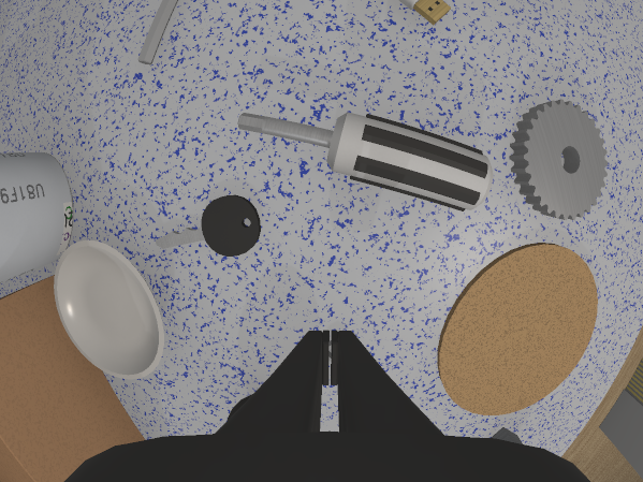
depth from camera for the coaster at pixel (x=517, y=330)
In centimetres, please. 13.6cm.
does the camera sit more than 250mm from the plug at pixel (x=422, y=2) Nope.
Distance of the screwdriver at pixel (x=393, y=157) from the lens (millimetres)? 104mm.
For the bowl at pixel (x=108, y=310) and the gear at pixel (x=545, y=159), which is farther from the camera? The bowl.
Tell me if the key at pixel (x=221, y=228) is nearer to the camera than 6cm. Nope.
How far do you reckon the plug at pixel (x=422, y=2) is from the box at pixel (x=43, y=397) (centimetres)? 26.5cm.
